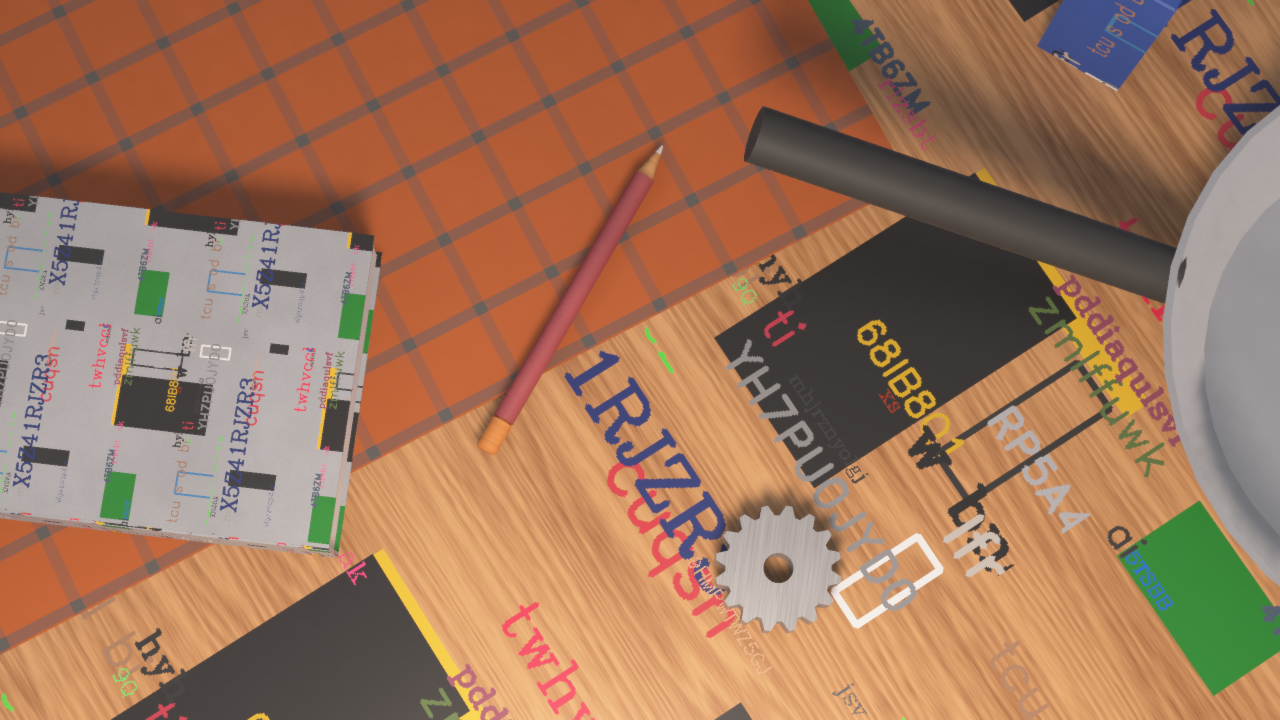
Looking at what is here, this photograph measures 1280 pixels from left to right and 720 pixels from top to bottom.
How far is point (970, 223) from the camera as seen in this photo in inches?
30.28

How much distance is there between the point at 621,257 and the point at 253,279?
0.145 meters

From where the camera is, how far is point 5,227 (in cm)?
79.4

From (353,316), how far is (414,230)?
53mm

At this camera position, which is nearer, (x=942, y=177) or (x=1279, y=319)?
(x=942, y=177)

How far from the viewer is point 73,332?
786mm

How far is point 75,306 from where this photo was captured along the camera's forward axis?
0.788m

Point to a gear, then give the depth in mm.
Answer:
(791, 549), 785 mm

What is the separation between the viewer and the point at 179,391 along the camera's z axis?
2.567 ft

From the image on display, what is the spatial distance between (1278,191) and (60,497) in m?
0.491

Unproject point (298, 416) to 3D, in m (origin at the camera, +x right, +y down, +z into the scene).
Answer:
(-0.130, 0.021, 0.781)

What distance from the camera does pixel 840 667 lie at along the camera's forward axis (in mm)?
792

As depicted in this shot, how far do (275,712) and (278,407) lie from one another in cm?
11.7

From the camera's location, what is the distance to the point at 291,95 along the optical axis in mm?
834

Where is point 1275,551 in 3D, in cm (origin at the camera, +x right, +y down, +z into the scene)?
(24.1, 7.3, 77.8)

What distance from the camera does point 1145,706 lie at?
79.0 centimetres
